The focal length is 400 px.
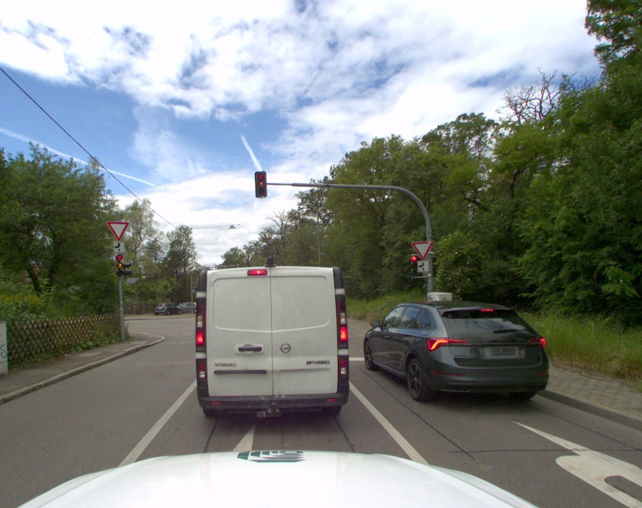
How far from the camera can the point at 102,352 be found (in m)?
10.9

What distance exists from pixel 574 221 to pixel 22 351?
1597 centimetres

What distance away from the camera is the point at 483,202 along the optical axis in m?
25.1

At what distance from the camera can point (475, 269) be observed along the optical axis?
64.9 feet

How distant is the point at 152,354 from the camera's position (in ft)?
37.0

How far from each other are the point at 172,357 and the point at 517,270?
1484cm

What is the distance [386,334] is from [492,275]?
1337cm

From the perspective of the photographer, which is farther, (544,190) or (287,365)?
(544,190)

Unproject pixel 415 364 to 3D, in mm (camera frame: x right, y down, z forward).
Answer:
(1349, 1648, 6132)

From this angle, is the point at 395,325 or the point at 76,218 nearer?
the point at 395,325

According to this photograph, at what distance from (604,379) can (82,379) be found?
31.1 ft

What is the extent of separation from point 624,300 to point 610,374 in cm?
629

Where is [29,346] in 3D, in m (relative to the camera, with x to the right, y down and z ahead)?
(-7.21, 2.20, 8.83)

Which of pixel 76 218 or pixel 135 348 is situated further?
pixel 76 218

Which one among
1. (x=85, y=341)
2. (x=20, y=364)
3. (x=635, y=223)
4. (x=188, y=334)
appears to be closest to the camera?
(x=20, y=364)

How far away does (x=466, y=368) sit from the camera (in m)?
5.49

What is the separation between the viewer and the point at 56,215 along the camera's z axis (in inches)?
542

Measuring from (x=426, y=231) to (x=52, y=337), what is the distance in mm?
18916

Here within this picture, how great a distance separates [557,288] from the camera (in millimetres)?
16458

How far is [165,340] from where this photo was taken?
50.5ft

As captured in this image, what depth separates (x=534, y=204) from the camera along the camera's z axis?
53.0 ft

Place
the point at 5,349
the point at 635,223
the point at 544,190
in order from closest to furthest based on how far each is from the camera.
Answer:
the point at 5,349, the point at 635,223, the point at 544,190

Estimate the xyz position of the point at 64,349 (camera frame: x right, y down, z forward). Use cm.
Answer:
(-736, 265, 1035)
